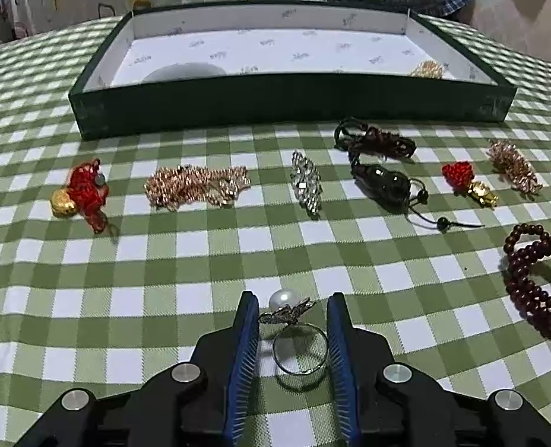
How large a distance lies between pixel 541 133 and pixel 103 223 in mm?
347

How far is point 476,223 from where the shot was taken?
0.179 meters

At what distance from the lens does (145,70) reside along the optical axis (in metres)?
0.287

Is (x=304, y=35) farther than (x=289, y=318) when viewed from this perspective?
Yes

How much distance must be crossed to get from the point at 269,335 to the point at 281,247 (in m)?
0.045

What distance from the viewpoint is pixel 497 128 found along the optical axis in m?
0.253

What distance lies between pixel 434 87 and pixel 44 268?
10.31 inches

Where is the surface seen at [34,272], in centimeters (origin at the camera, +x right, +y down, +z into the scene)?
(-11.5, 2.4, 14.6)

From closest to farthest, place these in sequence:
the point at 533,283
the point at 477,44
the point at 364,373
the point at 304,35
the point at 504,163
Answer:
the point at 364,373 → the point at 533,283 → the point at 504,163 → the point at 304,35 → the point at 477,44

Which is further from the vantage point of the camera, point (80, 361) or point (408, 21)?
point (408, 21)

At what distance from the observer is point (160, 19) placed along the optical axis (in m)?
0.342

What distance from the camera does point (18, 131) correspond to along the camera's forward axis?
228 mm

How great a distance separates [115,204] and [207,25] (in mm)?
274

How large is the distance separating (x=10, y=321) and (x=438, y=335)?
18.4cm

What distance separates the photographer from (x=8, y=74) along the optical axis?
31.4 centimetres

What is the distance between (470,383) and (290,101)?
0.187 meters

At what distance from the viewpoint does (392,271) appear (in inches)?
6.14

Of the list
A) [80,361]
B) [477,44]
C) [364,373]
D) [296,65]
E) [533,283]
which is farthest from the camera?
[477,44]

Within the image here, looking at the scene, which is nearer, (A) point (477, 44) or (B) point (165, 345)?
(B) point (165, 345)

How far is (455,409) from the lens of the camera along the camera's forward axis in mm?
68

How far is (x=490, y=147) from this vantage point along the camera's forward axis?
23.1 centimetres

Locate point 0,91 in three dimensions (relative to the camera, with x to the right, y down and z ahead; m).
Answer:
(-0.290, -0.135, 0.284)

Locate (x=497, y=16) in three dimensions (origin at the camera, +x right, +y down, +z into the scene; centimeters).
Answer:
(103.4, -97.4, 127.9)
